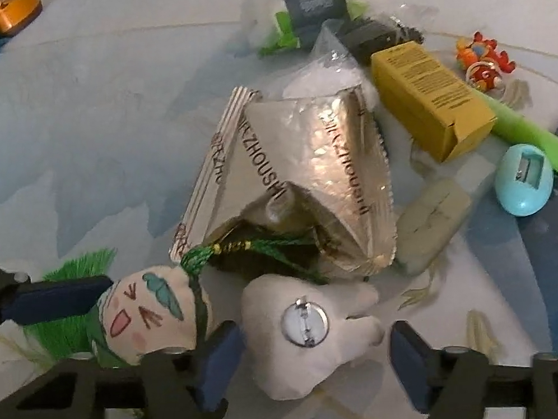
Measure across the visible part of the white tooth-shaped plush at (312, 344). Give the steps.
Real size ≈ 3.7 cm
Edge pixels: (312, 285), (312, 388)
Size in pixels = 388 − 285 = 103 px
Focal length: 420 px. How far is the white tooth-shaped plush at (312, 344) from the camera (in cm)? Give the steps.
Depth = focal length × real size ÷ size in pixels = 420 × 3.7 ÷ 103 = 15.1 cm
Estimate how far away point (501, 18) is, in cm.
28.5
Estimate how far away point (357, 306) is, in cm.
17.0
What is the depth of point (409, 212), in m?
0.19
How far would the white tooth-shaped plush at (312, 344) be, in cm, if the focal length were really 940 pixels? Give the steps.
Depth = focal length × real size ÷ size in pixels = 940 × 3.7 ÷ 103 = 33.8 cm
